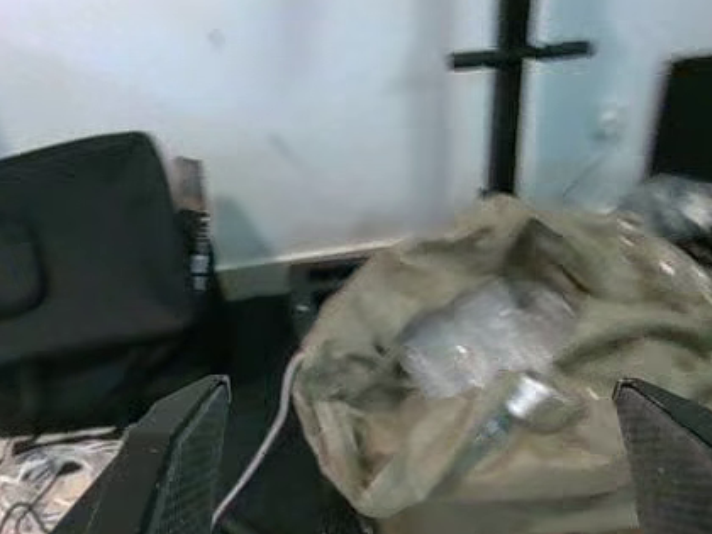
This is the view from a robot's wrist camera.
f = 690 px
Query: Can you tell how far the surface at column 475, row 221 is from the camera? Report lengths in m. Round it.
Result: 0.88 m, roughly.
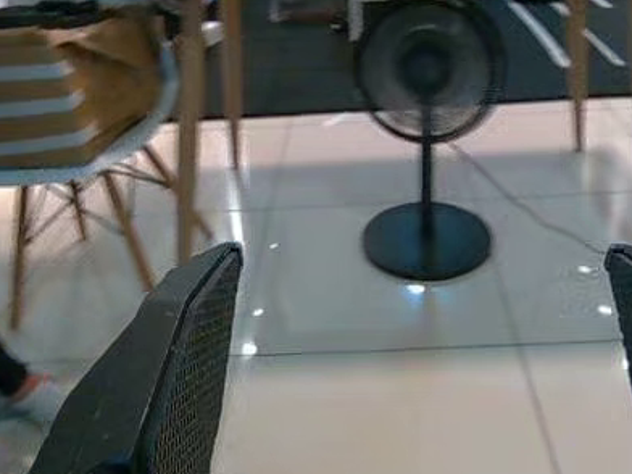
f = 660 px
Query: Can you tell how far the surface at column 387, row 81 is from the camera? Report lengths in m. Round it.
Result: 1.30 m, roughly.
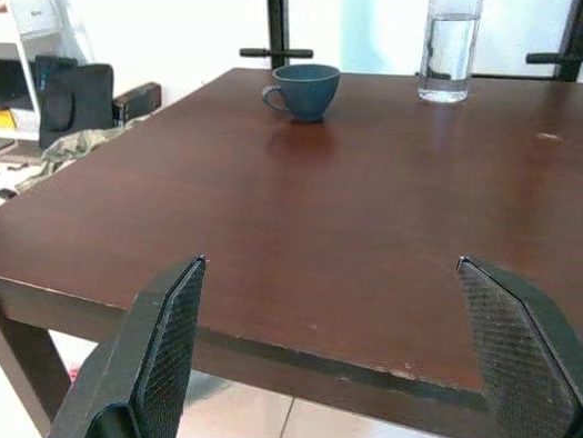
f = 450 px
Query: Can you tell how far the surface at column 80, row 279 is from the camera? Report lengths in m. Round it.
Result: 0.36 m, roughly.
